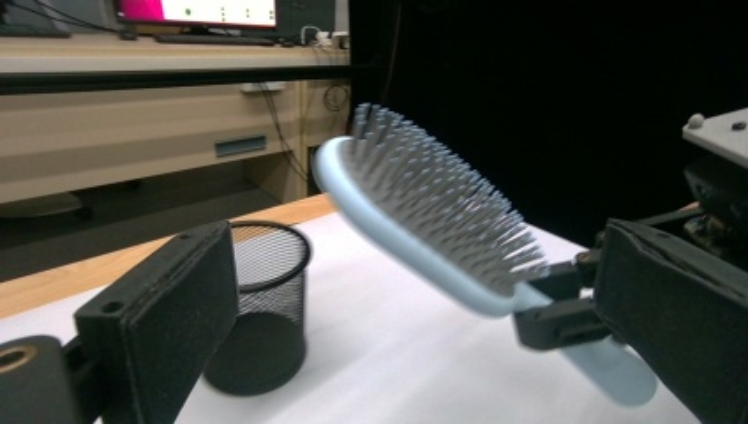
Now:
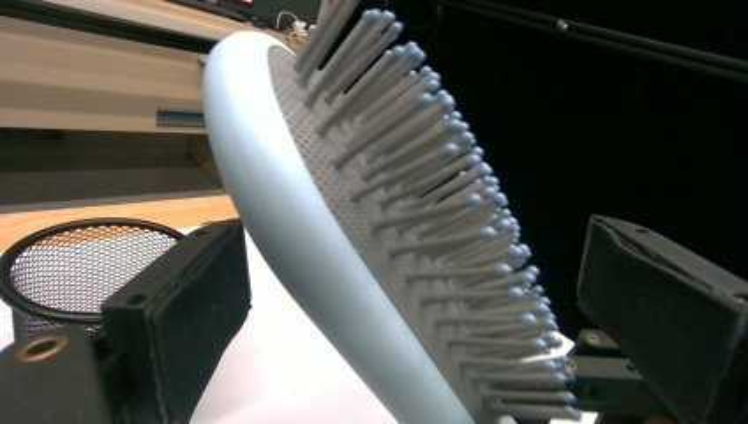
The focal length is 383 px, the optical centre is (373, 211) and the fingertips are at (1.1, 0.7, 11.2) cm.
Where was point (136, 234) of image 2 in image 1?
[270, 232]
